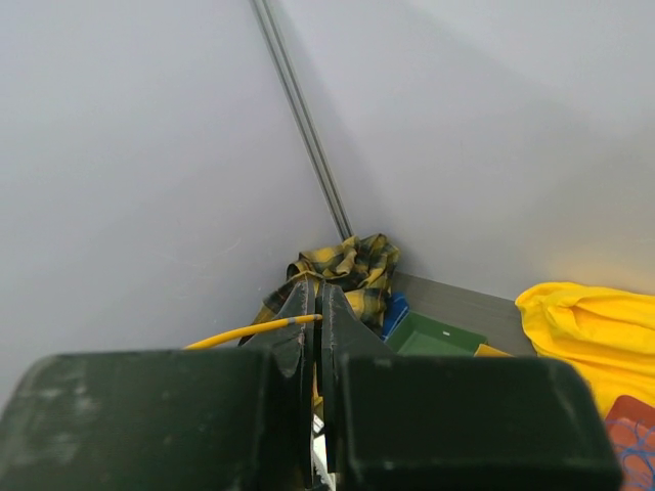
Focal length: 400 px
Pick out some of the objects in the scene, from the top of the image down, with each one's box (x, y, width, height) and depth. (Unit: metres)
yellow cloth: [253, 234, 147, 100], 0.958 m
yellow cloth: [516, 282, 139, 134], 0.634 m
blue plastic object: [382, 293, 27, 48], 0.932 m
green plastic tray: [387, 312, 100, 44], 0.903 m

